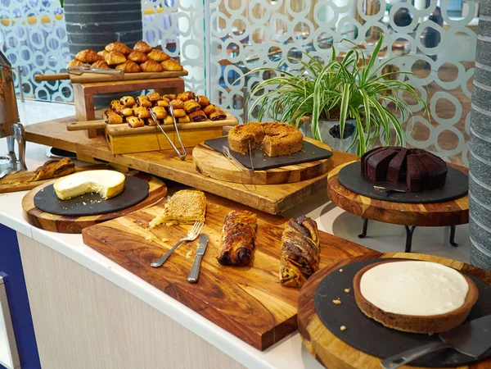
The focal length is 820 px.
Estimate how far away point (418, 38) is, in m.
3.23
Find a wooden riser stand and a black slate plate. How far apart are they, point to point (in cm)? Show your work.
Wooden riser stand: pixel (117, 87), depth ≈ 279.4 cm
Black slate plate: pixel (423, 197), depth ≈ 209.5 cm
Gap in the image plane ≈ 96.2 cm
Depth gap = 279.4 - 209.5 = 69.9 cm
Distance = √(gap in the image plane² + depth gap²) = √(96.2² + 69.9²) = 118.9 cm
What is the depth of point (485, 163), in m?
1.77
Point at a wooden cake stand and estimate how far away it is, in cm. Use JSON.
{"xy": [399, 209], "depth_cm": 204.5}
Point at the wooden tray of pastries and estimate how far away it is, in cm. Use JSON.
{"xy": [123, 62], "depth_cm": 287.2}
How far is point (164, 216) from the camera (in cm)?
222.1
